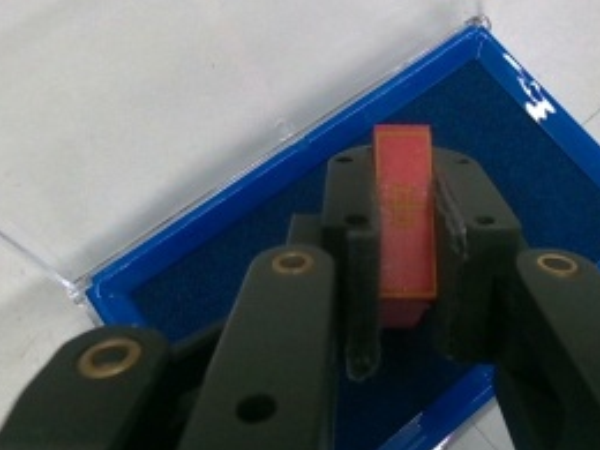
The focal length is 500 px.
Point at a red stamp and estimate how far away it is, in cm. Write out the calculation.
Position in the image: (405, 225)
Edge pixels: (401, 124), (409, 325)
Size in pixels = sqrt((409 - 401)^2 + (325 - 124)^2) = 201 px
Actual size: about 4.5 cm
Depth = focal length * actual size / size in pixels = 500 * 4.5 / 201 = 11.2 cm
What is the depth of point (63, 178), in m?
0.148
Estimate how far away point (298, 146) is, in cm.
13.4
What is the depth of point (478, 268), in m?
0.086
